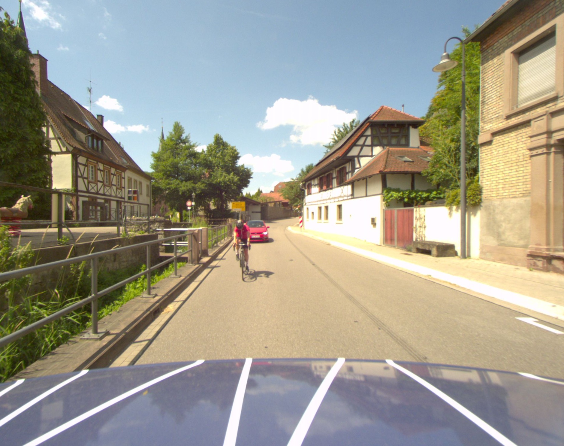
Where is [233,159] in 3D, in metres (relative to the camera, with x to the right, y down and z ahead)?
(-8.17, -10.31, 44.11)

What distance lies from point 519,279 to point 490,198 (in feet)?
8.67

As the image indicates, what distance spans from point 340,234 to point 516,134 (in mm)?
12803

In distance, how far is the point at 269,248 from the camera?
15.0 meters

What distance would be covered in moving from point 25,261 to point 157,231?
5874 millimetres

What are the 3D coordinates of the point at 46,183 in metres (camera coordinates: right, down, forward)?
(-14.23, -2.35, 14.81)

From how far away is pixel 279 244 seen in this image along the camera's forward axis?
1697cm

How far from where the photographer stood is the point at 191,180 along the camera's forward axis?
40697 millimetres

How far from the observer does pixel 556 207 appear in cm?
745

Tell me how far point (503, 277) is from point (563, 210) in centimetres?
205

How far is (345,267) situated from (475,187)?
4904mm

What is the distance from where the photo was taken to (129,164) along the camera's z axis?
25.9 metres

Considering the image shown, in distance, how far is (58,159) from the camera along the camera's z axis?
693 inches

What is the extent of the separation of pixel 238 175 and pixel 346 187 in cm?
2816

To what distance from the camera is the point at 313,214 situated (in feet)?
90.2

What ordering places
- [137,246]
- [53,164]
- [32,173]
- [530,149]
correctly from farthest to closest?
1. [53,164]
2. [32,173]
3. [530,149]
4. [137,246]

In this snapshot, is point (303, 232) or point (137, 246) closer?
point (137, 246)

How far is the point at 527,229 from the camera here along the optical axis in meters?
7.97

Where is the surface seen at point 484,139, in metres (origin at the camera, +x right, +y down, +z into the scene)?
(6.07, -2.54, 9.16)

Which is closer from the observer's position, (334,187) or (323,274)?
(323,274)

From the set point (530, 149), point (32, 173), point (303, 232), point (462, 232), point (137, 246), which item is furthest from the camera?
point (303, 232)

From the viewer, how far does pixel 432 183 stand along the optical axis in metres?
13.5
